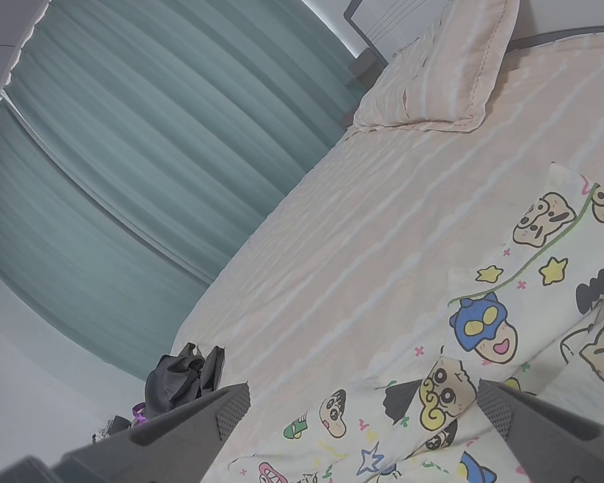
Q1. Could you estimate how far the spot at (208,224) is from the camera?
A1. approx. 159.4 cm

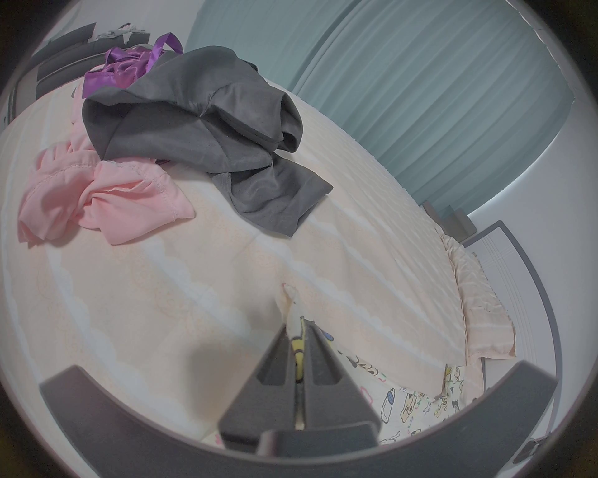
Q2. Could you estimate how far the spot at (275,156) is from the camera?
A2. approx. 23.0 cm

